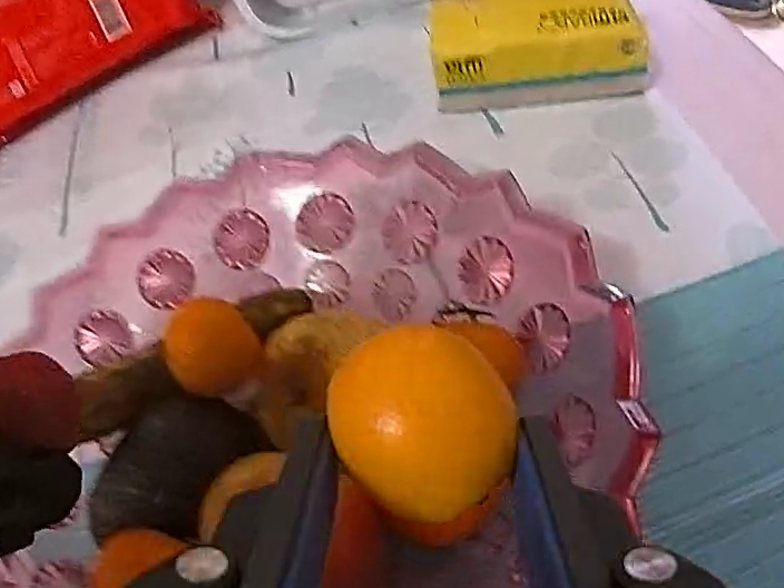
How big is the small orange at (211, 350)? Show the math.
True span ≈ 3.9 cm
Opposite edges: (181, 305), (236, 388)
Span in pixels = √((236 - 181)² + (388 - 305)²) = 100 px
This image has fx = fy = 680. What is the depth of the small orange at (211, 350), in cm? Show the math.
Distance = focal length × true span / span in pixels = 680 × 3.9 / 100 = 26.5 cm
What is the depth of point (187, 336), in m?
0.253
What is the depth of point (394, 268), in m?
0.314
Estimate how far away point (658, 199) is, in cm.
35.4
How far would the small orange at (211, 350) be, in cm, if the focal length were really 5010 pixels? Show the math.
Distance = focal length × true span / span in pixels = 5010 × 3.9 / 100 = 195.4 cm
